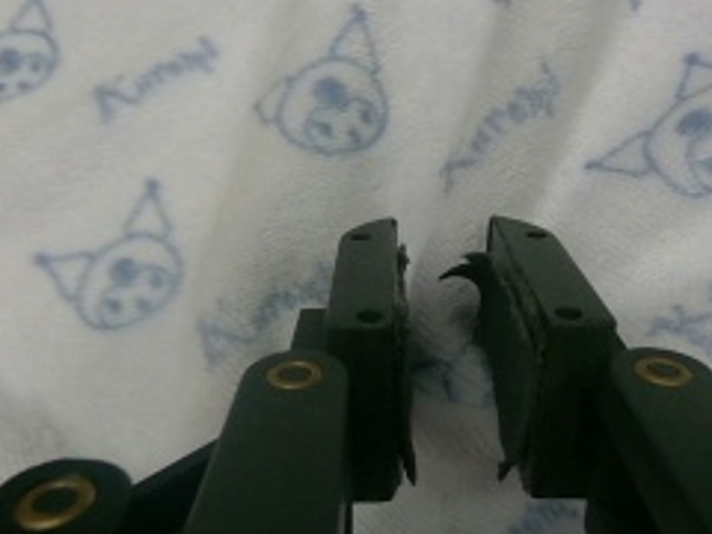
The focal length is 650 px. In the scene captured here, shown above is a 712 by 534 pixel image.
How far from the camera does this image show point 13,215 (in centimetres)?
12.3

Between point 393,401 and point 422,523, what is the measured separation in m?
0.031

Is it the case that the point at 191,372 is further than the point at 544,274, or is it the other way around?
the point at 191,372

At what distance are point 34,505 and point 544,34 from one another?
0.363 feet

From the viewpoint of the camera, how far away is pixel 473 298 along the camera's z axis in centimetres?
10.7

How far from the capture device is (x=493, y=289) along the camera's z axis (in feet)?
0.318

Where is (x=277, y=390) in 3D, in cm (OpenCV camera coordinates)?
(-0.9, 1.4, 7.2)

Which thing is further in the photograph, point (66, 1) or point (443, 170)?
point (66, 1)

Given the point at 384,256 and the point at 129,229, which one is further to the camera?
the point at 129,229

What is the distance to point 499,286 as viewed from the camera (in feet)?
0.306

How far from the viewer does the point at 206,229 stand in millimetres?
121

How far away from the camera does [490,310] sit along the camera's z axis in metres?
0.098

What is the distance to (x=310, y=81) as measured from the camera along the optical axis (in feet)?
0.410

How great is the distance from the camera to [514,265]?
0.090 m

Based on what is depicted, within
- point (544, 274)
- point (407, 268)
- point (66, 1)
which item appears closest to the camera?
point (544, 274)

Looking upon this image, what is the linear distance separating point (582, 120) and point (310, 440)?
8.0cm

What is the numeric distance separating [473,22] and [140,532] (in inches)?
4.10

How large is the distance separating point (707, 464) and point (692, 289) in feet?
0.174

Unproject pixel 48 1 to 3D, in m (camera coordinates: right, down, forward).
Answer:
(-0.063, -0.054, 0.137)

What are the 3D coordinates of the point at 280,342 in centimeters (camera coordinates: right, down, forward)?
(-1.3, 1.3, 11.0)

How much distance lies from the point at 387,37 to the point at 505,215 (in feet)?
0.140

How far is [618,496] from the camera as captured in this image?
7.1 cm

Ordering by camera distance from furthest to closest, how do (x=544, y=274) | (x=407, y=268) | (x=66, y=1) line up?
(x=66, y=1) > (x=407, y=268) > (x=544, y=274)
